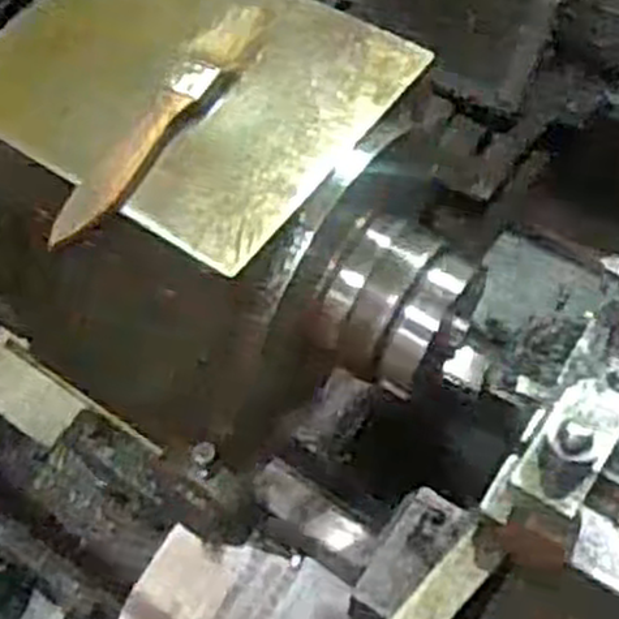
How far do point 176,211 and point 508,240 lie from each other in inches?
27.30

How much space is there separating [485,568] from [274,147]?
0.198 m

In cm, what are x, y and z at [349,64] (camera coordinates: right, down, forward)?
(1.8, -11.0, 45.3)

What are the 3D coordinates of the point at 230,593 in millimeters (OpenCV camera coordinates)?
(-46, 159, 596)

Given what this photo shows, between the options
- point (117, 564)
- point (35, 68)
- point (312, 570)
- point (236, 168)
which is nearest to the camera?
point (236, 168)

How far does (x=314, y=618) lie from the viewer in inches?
23.01

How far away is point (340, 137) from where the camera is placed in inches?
16.90

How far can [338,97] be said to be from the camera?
1.446ft

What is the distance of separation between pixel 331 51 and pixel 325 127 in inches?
1.79

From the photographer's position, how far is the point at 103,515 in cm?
65.9

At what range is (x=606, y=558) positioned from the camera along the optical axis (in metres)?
0.433

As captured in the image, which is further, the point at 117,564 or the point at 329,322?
the point at 117,564

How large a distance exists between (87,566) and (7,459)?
8.6 cm

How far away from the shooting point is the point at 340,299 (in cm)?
44.9

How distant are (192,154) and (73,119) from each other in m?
0.106

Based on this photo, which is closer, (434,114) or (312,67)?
(312,67)

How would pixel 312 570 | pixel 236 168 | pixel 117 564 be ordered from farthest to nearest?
pixel 117 564 > pixel 312 570 > pixel 236 168

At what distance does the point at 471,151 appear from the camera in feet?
2.310

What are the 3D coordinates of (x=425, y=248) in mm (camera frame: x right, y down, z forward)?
(51, -28, 455)

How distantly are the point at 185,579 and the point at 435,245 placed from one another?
0.267 m

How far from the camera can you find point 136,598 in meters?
0.616

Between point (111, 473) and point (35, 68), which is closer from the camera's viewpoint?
point (35, 68)

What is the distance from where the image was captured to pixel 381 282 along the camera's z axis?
0.445 metres
